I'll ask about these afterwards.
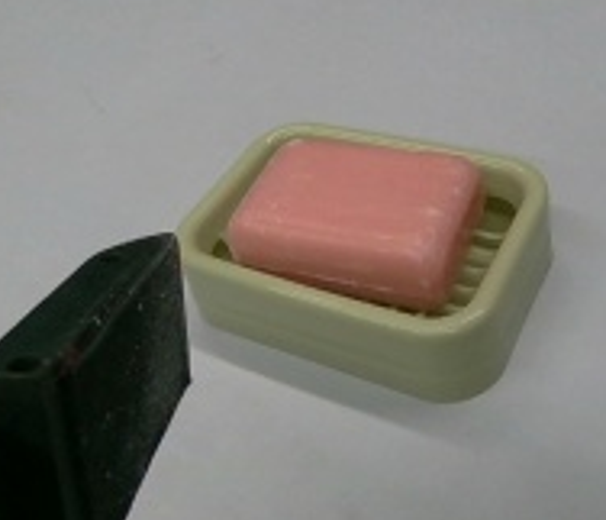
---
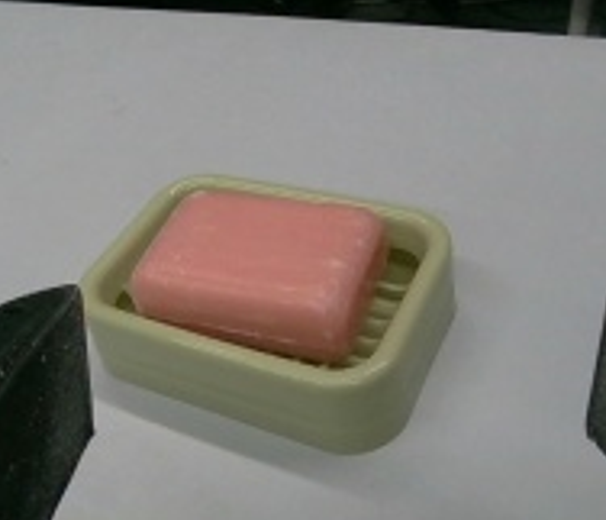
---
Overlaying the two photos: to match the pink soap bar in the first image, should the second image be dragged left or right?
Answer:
right
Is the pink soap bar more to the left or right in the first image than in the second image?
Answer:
right
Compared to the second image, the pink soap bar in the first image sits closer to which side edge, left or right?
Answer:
right
